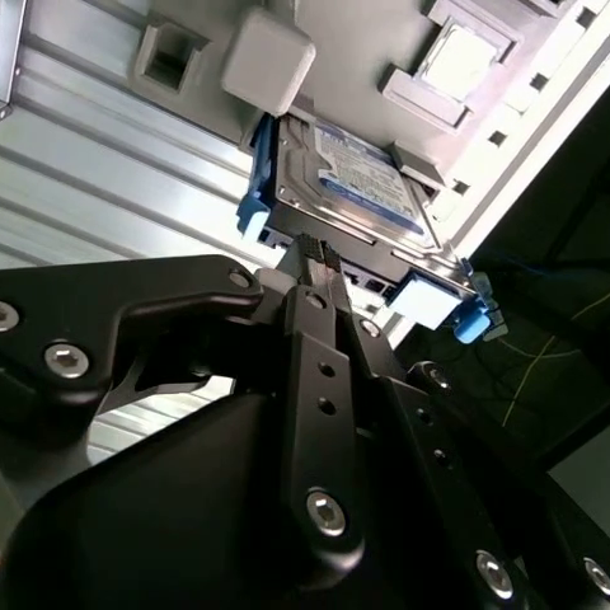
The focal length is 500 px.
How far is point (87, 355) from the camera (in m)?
0.075
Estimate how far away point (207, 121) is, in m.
0.330
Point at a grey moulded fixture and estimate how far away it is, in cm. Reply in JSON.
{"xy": [270, 57], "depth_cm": 17.7}
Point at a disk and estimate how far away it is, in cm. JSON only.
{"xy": [351, 184], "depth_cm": 24.5}
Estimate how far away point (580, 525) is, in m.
0.090
